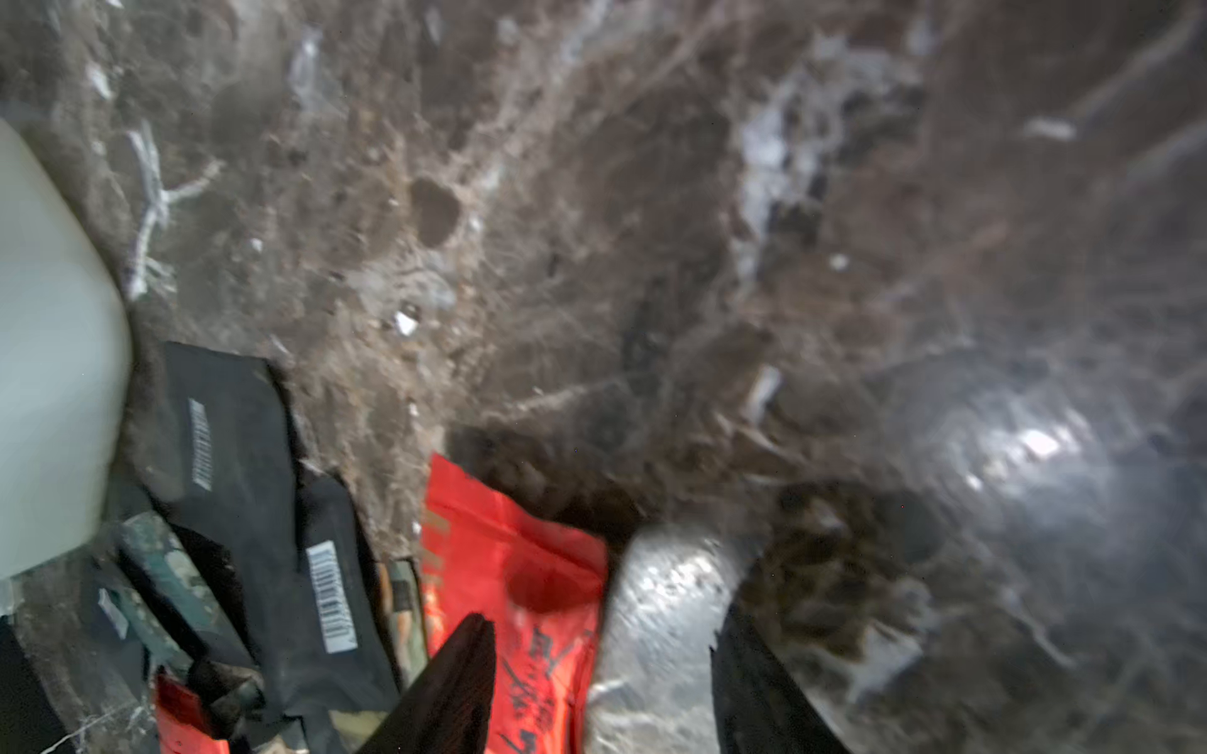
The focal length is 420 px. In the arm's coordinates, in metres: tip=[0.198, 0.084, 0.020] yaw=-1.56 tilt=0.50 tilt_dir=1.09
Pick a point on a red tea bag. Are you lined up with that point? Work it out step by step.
Red tea bag: at (517, 574)
Spot straight below the gripper: (621, 591)
Gap right in the picture ≈ -0.023 m
Gap up in the picture ≈ 0.004 m
Picture right, in the arm's axes = (cos(yaw), sin(yaw)) = (cos(-1.56), sin(-1.56)) = (0.011, -1.000)
Picture up, in the arm's axes = (-sin(yaw), cos(yaw)) = (1.000, 0.011)
Move = gap right × picture right + gap up × picture up = -0.023 × (0.011, -1.000) + 0.004 × (1.000, 0.011) = (0.004, 0.023) m
New position = tip + move = (0.198, 0.084) + (0.004, 0.023) = (0.202, 0.107) m
Distance to move = √(0.004² + 0.023²) = 0.023 m
Lined up (within 0.02 m)? 0.023 ≥ 0.02, so no
